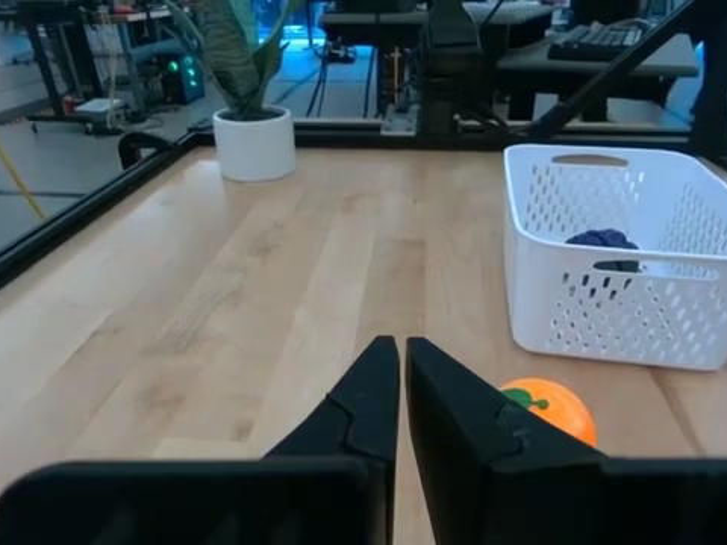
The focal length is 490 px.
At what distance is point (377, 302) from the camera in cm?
37.9

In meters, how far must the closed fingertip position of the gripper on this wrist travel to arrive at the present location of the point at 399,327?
0.244

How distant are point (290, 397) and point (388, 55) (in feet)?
3.326

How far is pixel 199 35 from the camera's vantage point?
0.536 m

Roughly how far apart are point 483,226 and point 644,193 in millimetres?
142

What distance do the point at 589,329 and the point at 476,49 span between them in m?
0.471

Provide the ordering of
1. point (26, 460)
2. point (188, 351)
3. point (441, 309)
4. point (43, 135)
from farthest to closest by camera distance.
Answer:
point (43, 135), point (441, 309), point (188, 351), point (26, 460)

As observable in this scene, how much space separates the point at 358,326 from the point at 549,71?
829 mm

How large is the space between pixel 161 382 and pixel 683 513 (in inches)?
12.28

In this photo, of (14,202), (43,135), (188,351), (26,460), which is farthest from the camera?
(43,135)

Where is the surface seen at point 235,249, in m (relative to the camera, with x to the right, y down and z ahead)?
(-0.119, -0.022, 0.456)

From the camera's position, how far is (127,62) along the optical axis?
355.7 centimetres

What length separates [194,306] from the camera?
377 mm

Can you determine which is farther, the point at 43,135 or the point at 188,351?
the point at 43,135

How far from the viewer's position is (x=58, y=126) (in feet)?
12.674

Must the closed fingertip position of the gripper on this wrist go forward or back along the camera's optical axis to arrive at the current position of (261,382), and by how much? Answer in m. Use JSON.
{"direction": "forward", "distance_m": 0.196}

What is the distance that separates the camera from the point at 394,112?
2.627 ft

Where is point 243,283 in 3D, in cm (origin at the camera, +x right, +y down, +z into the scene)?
(-10.0, 0.9, 40.5)

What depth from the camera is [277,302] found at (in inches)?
14.98

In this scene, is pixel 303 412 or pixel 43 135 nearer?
pixel 303 412

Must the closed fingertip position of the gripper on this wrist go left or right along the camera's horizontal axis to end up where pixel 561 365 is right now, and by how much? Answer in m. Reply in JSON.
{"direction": "right", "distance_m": 0.117}

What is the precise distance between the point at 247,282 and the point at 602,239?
278mm

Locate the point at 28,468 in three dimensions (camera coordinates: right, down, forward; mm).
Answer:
(-174, 102, 250)

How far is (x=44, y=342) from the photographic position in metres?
0.339

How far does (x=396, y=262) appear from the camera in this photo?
43.3 centimetres

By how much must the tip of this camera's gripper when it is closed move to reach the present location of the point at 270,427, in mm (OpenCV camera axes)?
(-62, 67, 164)

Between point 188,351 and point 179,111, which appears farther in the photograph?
point 179,111
